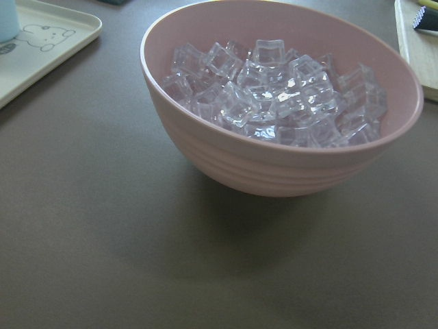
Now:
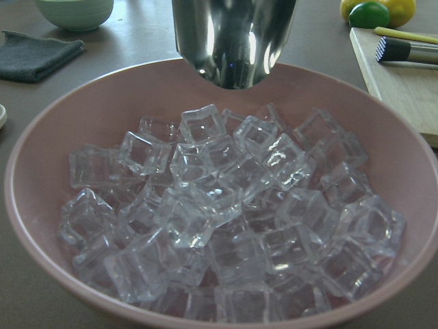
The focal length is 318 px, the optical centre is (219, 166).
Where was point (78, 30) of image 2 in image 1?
out of view
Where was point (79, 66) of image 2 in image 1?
out of view
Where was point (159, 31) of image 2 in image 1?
out of view
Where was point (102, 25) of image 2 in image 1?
out of view
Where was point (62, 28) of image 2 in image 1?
out of view
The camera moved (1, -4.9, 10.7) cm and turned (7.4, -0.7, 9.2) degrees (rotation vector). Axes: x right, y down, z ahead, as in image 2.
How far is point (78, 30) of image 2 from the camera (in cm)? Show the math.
Same point in image 1: out of view, so can't triangulate
Depth by eye ≈ 55.1 cm
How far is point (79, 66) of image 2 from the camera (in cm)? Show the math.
Same point in image 1: out of view, so can't triangulate
Depth by eye ≈ 44.8 cm
